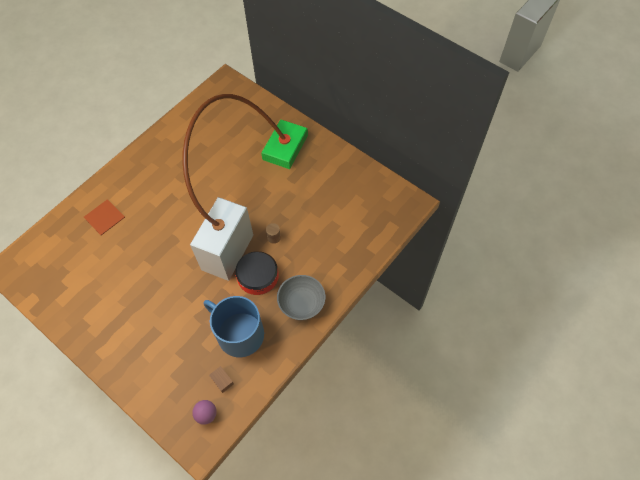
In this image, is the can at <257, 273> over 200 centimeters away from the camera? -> No.
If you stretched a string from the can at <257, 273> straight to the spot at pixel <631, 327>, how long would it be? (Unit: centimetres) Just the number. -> 148
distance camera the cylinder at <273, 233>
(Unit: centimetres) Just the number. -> 123
